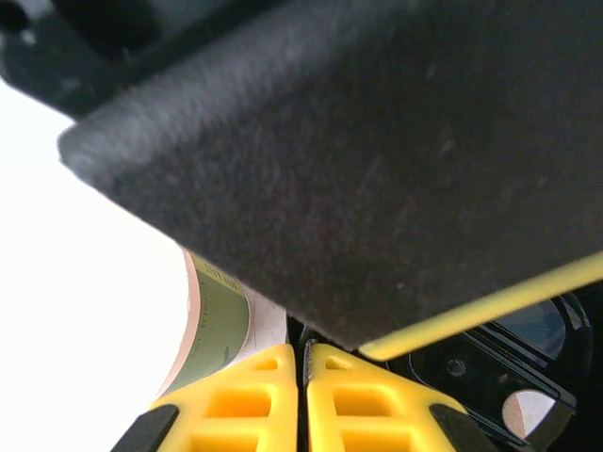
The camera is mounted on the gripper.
Find the depth of the surface at (261,330).
22.1 cm.
Depth estimate for the surface at (379,400), please.
7.0 cm.
Of the surface at (147,416) and the surface at (203,352), which sits deeper in the scene?
The surface at (203,352).
What depth would a depth sensor at the camera report for the surface at (99,279)?
12.7 cm.
please estimate depth for the surface at (209,328)
14.2 cm.
What depth would a depth sensor at the camera report for the surface at (145,376)?
11.6 cm.
